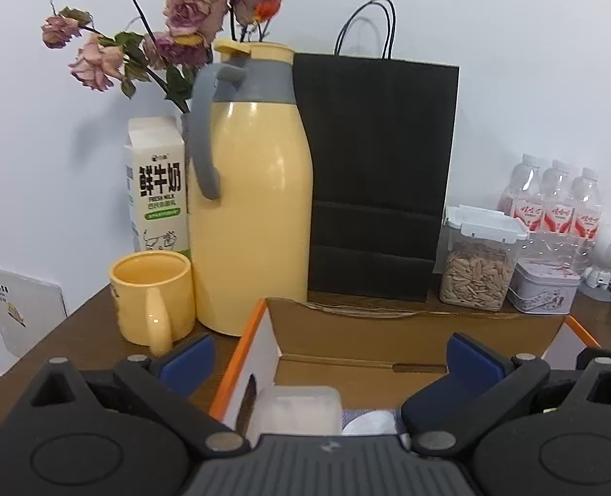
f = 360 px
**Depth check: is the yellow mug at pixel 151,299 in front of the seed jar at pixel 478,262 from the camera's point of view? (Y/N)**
Y

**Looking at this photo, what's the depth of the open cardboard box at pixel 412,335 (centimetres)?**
Maybe 33.6 centimetres.

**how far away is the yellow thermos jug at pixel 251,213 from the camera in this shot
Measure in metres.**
Its depth is about 0.350 metres.

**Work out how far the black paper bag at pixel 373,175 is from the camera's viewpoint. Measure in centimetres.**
It's roughly 46.0 centimetres from the lens.

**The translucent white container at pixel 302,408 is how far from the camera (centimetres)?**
Around 24.0 centimetres.

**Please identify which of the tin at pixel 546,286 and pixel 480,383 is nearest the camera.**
Pixel 480,383 sits closer.

